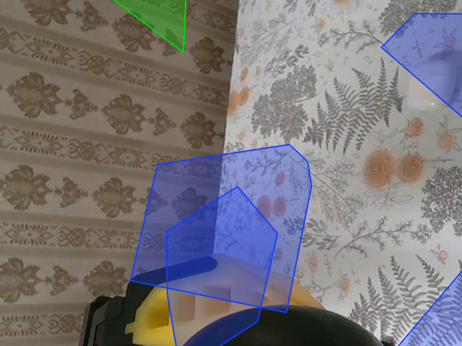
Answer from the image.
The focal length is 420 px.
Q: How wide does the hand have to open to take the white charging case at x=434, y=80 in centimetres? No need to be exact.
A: 4 centimetres
